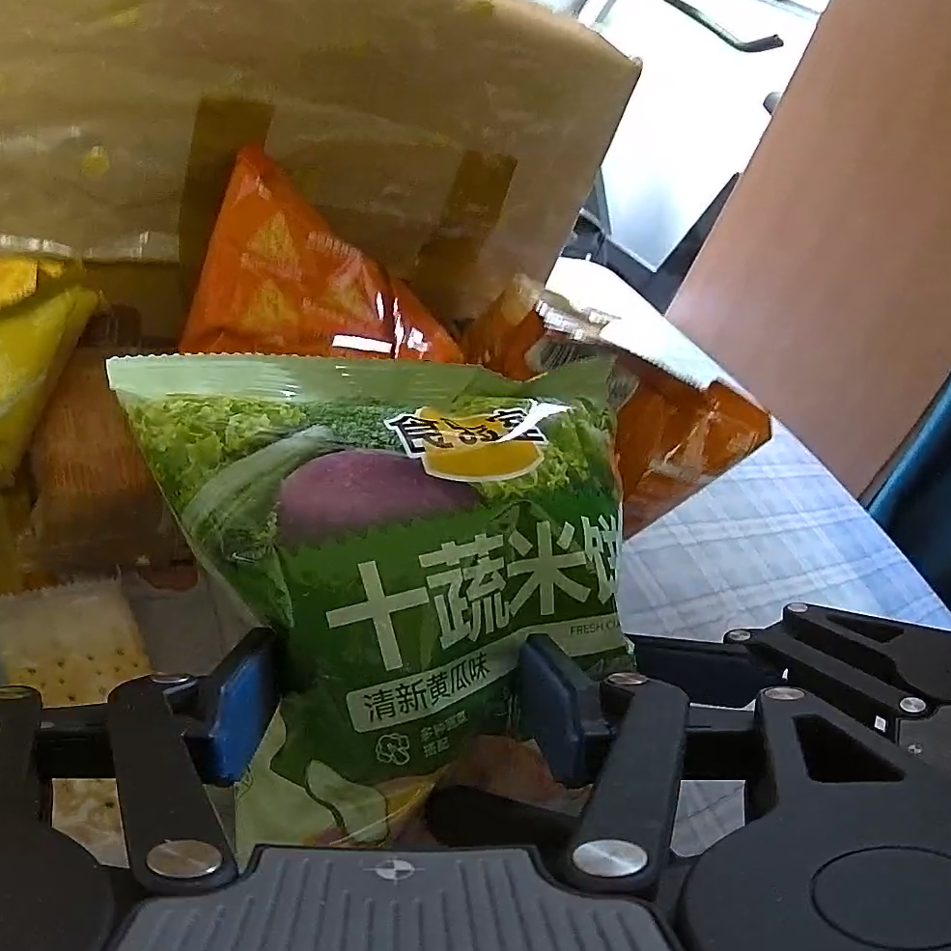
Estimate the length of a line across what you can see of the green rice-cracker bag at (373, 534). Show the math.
Physical span ≈ 9.5 cm
Edge pixels: (362, 361), (393, 830)
Span in the image = √((393 - 362)² + (830 - 361)²) = 470 px
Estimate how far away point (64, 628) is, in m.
0.207
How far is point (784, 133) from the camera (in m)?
0.580
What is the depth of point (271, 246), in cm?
23.2
